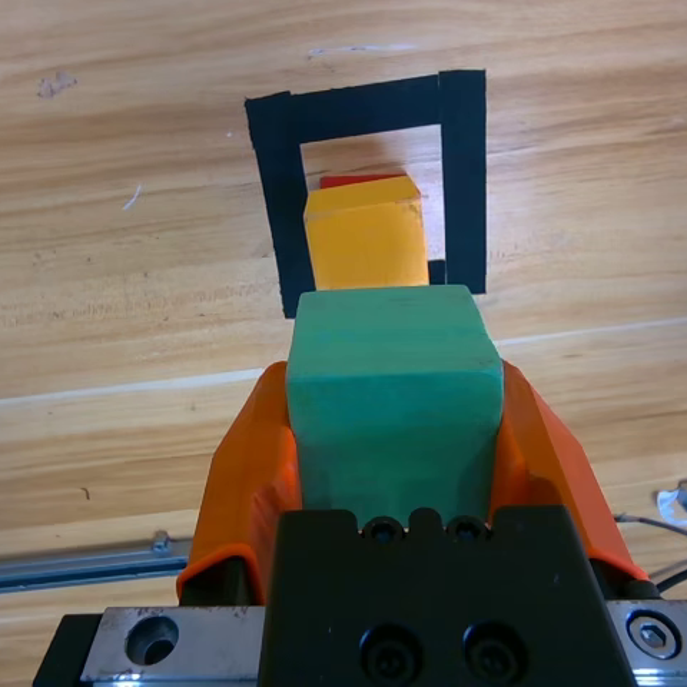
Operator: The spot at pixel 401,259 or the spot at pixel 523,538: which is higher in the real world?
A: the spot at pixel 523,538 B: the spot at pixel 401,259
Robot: A
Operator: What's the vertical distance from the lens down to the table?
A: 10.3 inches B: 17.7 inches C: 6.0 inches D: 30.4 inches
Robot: A
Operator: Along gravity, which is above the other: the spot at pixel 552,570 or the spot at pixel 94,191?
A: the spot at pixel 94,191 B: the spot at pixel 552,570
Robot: B
